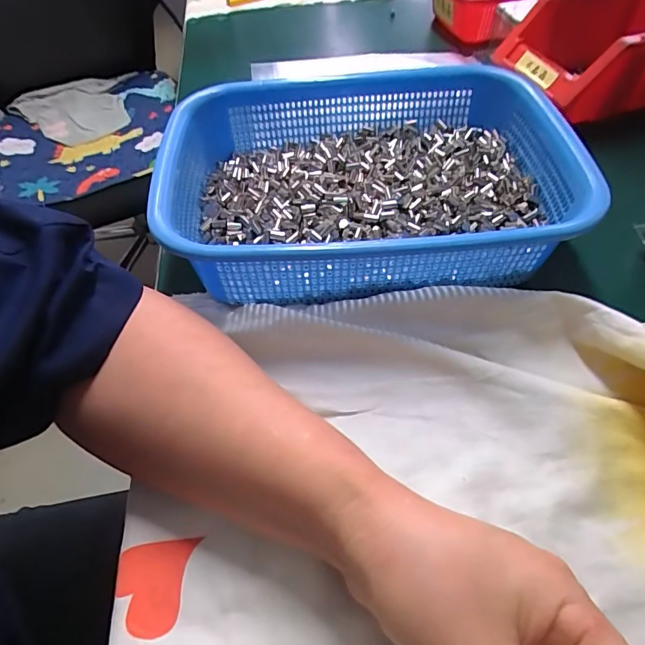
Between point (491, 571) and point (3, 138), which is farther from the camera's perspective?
point (3, 138)

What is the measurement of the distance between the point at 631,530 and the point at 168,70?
1363 mm

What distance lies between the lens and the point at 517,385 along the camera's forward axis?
0.880 ft

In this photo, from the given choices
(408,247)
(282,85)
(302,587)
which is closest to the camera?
(302,587)

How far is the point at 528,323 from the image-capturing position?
0.280m

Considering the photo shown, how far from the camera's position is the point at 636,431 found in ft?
0.822

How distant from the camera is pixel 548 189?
33.1cm

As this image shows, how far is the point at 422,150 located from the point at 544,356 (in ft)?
0.641

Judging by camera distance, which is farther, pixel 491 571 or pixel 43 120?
pixel 43 120

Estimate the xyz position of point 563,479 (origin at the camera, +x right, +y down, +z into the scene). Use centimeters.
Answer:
(12.9, 8.4, 24.3)

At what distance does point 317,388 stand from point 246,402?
0.075 m

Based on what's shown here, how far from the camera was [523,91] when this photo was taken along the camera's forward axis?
0.356m

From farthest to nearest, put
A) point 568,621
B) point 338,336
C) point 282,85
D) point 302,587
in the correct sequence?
point 282,85
point 338,336
point 302,587
point 568,621

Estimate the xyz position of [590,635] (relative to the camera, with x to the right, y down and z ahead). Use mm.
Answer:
(90, 105, 153)

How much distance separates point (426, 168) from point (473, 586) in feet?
0.971

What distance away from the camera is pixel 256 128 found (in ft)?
1.303

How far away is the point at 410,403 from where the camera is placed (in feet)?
0.911

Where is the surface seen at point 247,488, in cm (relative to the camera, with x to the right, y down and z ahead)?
(-3.4, 7.5, 20.6)

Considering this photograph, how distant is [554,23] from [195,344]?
0.523m

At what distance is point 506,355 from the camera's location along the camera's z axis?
0.930 ft

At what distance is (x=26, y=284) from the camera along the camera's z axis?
21.1cm

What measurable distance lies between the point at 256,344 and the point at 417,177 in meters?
0.179

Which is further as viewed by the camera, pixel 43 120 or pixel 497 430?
pixel 43 120
